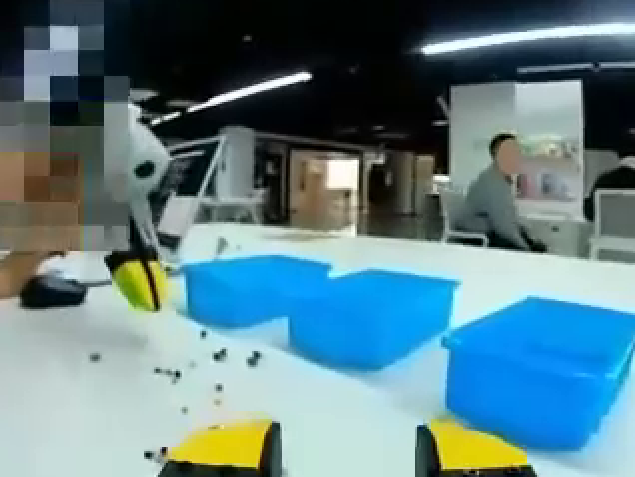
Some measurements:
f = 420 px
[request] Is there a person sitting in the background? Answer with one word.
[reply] Yes
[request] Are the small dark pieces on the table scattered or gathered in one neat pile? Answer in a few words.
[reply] Scattered on the table
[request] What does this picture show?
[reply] A white table holds a row of blue bins and some small scattered pieces, with yellow-and-black gripper tips at the bottom edge and an indoor room behind.
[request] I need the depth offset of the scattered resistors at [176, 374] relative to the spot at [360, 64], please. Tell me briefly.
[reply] About -4.124 m.
